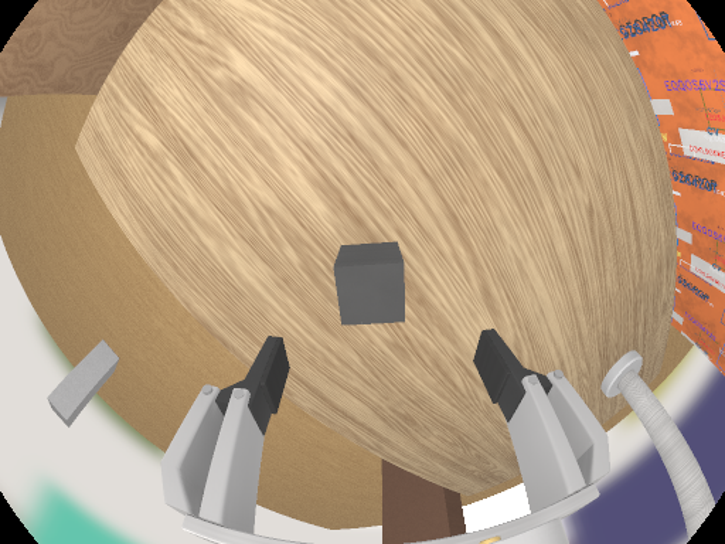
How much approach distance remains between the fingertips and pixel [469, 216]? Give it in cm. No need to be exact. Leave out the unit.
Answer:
9
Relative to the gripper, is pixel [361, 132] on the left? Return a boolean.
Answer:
true
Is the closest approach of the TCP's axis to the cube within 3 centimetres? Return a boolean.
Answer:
true
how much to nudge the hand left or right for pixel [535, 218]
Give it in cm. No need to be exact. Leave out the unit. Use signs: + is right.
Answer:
13
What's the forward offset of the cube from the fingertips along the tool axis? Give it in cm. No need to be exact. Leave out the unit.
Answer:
5
